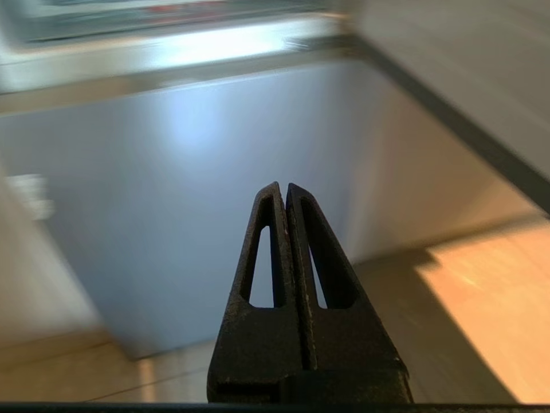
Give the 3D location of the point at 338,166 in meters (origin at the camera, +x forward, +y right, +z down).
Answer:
(0.729, 0.120, -0.078)

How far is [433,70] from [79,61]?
0.464 meters

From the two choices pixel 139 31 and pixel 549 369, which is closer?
pixel 139 31

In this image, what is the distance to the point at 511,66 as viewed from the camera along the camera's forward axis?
32.5 cm

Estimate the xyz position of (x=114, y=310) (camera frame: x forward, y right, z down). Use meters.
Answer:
(0.822, -0.367, 0.236)

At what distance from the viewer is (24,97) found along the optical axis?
49.0 cm

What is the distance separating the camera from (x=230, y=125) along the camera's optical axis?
1.926ft

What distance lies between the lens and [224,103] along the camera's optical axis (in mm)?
557

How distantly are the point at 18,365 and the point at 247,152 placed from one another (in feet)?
3.043

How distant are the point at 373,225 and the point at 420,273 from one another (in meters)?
0.320

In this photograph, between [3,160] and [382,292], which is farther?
[382,292]

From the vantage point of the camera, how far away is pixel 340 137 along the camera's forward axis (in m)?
0.682

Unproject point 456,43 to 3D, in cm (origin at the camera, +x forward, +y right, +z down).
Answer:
(37.3, 17.6, -16.0)

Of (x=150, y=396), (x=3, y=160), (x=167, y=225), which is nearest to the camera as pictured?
(x=3, y=160)

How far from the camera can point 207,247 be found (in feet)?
2.517

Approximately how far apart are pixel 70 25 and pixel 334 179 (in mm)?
516

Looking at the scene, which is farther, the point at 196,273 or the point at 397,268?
the point at 397,268

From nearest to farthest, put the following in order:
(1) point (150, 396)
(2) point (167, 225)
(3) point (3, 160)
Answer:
(3) point (3, 160), (2) point (167, 225), (1) point (150, 396)

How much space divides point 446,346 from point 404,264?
28.4 centimetres

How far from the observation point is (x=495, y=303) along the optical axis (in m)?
1.156

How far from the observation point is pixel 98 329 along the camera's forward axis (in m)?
0.977

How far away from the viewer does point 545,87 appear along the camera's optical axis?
30.3 centimetres

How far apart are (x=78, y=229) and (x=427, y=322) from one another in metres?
0.970
